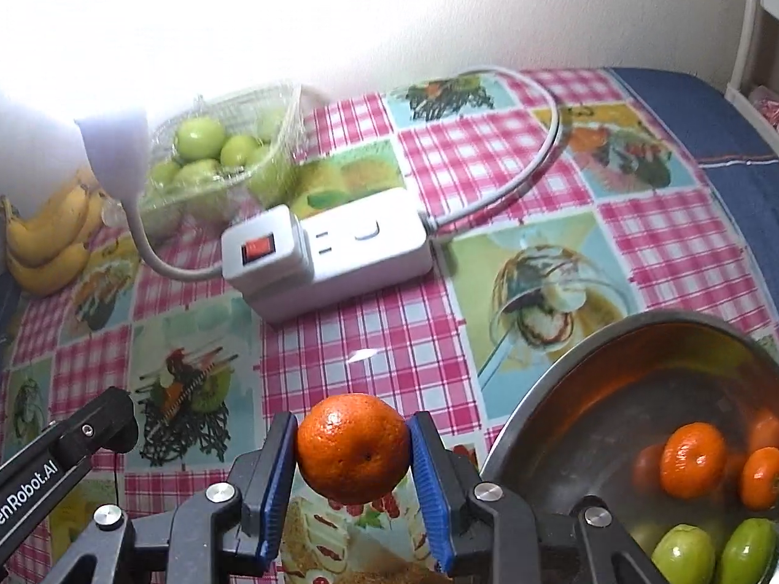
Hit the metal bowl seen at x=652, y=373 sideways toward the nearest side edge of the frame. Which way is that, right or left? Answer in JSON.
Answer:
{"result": "right"}
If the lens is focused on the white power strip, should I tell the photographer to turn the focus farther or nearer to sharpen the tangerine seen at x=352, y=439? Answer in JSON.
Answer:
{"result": "nearer"}
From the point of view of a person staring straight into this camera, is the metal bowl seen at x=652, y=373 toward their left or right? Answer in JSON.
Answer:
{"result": "left"}
